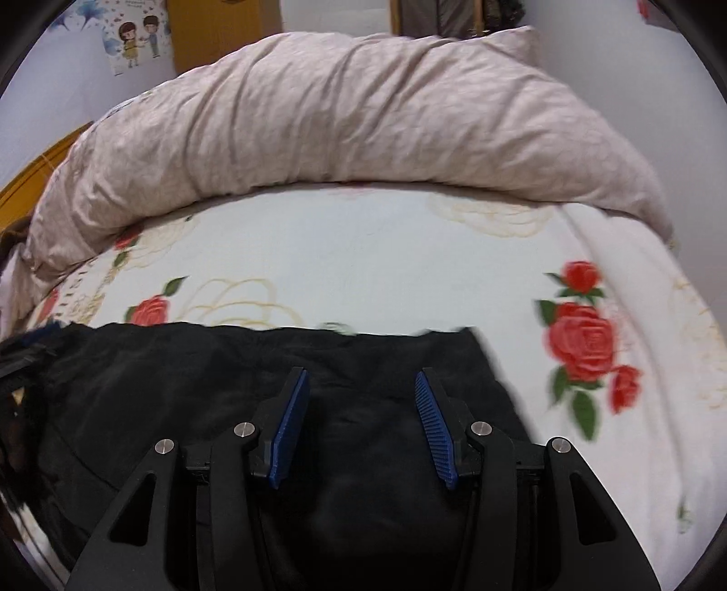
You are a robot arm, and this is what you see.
For point <569, 243> and point <236, 455>, which is farther from the camera?
Answer:
point <569, 243>
How far does point <569, 243> sit from point <435, 260>? Roughly is fine.
Answer:
7 inches
Is point <435, 260> in excess of 20 inches from the lens? Answer yes or no.
Answer:
no
what's the real distance point <162, 109> to point <135, 247>
Roughly is fine.
Answer:
12 inches
